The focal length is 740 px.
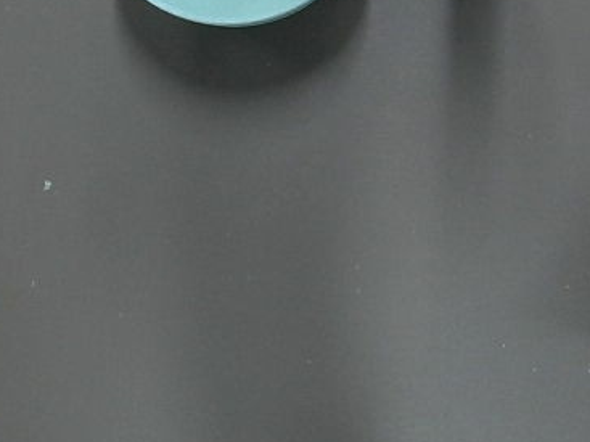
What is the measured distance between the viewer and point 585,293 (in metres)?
0.37

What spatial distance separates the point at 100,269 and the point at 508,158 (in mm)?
220

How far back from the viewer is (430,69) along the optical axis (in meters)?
0.38

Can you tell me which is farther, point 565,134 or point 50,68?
point 50,68

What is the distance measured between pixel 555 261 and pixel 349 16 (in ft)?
0.54

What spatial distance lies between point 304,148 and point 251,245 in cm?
5.7

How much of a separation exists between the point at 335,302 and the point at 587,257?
129 millimetres

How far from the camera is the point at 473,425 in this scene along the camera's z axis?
380 mm

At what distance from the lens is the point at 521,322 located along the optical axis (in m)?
0.38

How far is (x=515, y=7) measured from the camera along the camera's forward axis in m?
0.37

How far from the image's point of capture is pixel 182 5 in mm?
348

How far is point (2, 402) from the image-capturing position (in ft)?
1.33

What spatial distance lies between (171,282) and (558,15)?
24.3 centimetres

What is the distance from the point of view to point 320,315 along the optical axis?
38.7cm

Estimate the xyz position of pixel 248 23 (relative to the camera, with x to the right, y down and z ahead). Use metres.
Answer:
(-0.021, -0.089, 0.330)

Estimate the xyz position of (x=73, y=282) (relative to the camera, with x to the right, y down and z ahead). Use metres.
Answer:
(-0.117, 0.032, 0.399)

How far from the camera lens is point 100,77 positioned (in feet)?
1.30

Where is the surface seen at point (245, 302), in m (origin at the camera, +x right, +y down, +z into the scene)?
(-0.026, 0.042, 0.390)

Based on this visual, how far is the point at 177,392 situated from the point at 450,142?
19.1 cm

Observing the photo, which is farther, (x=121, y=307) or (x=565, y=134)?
(x=121, y=307)
